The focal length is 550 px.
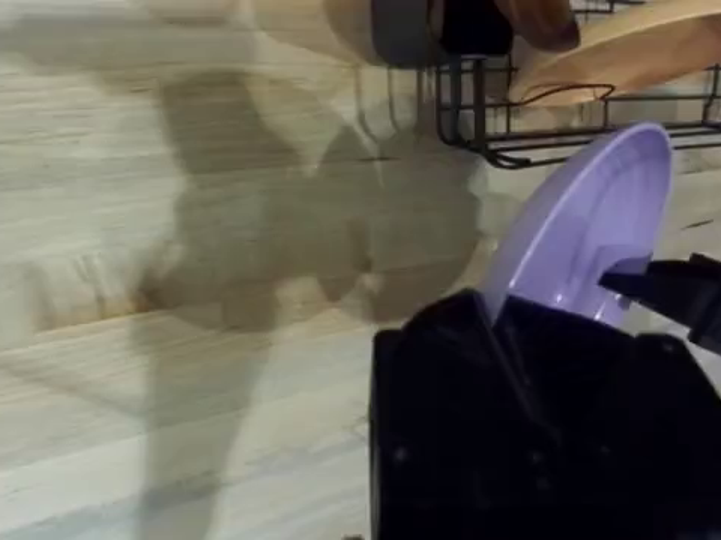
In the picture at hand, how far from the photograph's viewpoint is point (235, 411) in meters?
0.430

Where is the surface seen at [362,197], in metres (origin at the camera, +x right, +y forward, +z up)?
(0.002, 0.443, 0.059)

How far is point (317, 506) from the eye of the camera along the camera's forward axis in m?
0.480

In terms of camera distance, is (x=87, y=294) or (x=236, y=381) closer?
(x=87, y=294)

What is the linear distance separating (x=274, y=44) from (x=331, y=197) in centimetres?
11.7

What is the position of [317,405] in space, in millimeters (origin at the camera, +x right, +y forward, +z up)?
(-36, 461, -115)

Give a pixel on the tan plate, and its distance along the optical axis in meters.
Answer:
(643, 44), 0.425 meters

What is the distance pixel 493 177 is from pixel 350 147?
144 millimetres

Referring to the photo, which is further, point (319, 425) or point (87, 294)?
point (319, 425)

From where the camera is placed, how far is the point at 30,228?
1.142 ft

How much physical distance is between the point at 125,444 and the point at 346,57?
0.331 metres

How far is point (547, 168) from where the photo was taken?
1.710 ft

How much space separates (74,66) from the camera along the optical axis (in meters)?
0.343

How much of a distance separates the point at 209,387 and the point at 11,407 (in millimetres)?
129

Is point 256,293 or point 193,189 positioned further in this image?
point 256,293

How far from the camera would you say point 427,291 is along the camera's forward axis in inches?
19.19

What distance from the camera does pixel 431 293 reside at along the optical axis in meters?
0.489

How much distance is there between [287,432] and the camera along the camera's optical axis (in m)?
0.453
